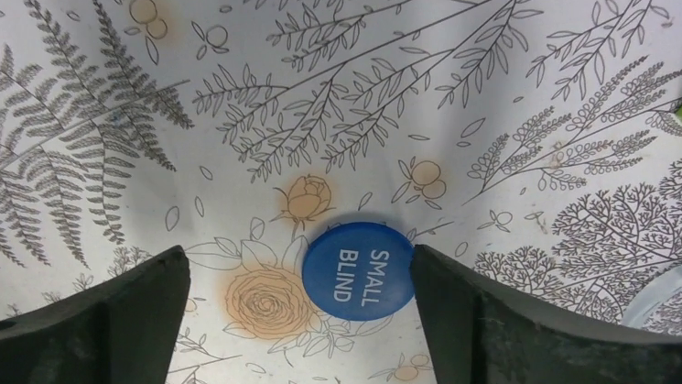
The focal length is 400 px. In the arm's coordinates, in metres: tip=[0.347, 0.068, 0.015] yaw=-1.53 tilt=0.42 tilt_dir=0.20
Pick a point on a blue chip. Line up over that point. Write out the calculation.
Blue chip: at (359, 287)
Where the gripper would land: (302, 237)
Gap right in the image ~ 0.024 m
Gap up in the image ~ -0.022 m
Image right, in the arm's axes = (cos(yaw), sin(yaw)) = (cos(-1.53), sin(-1.53)) = (0.041, -0.999)
Image up, in the arm's axes = (-sin(yaw), cos(yaw)) = (0.999, 0.041)
Move = gap right * image right + gap up * image up = 0.024 * (0.041, -0.999) + (-0.022) * (0.999, 0.041) = (-0.021, -0.025) m
Goal = tip + move = (0.347, 0.068) + (-0.021, -0.025) = (0.326, 0.043) m
Length of the move = sqrt((-0.021)**2 + (-0.025)**2) = 0.033 m
Lined up already (within 0.02 m)? 0.033 >= 0.02, so no
